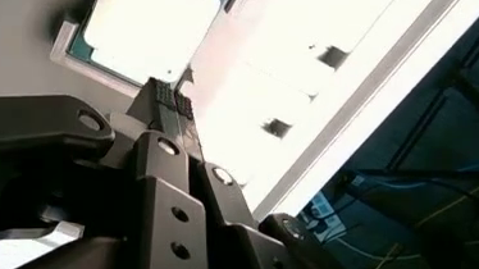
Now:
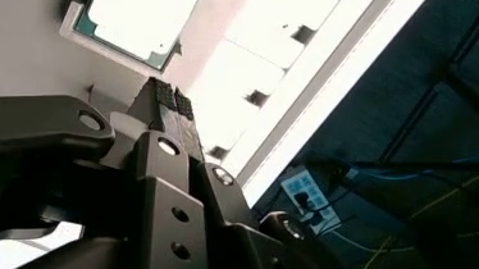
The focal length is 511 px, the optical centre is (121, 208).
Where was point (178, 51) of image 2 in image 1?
[189, 79]
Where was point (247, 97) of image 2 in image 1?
[266, 127]
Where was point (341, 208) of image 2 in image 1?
[346, 215]
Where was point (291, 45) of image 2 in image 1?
[318, 69]
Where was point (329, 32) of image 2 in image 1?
[364, 54]
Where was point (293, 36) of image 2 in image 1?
[321, 58]
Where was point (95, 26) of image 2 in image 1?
[91, 49]
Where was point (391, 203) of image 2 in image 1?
[397, 210]
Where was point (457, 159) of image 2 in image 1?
[466, 166]
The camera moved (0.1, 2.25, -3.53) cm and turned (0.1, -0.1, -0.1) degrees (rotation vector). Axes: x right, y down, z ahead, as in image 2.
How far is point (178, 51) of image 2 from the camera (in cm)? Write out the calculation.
Match in image 1: (189, 79)
Lens distortion: small
With the camera's turn undone = (189, 79) rotated by (-0.1, 0.1, 0.1) degrees = (190, 80)
Disparity in y = 80 - 51 = 29 px
Pixels from centre = 80 - 208 = -128 px
Depth = (focal length · move down - pixels from centre · move ahead) / disparity = (511 · 2.25 - (-128) · (-3.53)) / 29 = (1149.75 - 451.84) / 29 = 697.91 / 29 = 24.1 cm
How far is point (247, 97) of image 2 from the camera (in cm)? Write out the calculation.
Match in image 1: (266, 127)
Lens distortion: small
With the camera's turn undone = (266, 127) rotated by (-0.1, 0.1, 0.1) degrees = (267, 128)
Disparity in y = 128 - 97 = 31 px
Pixels from centre = 128 - 208 = -80 px
Depth = (focal length · move down - pixels from centre · move ahead) / disparity = (511 · 2.25 - (-80) · (-3.53)) / 31 = (1149.75 - 282.4) / 31 = 867.35 / 31 = 28.0 cm
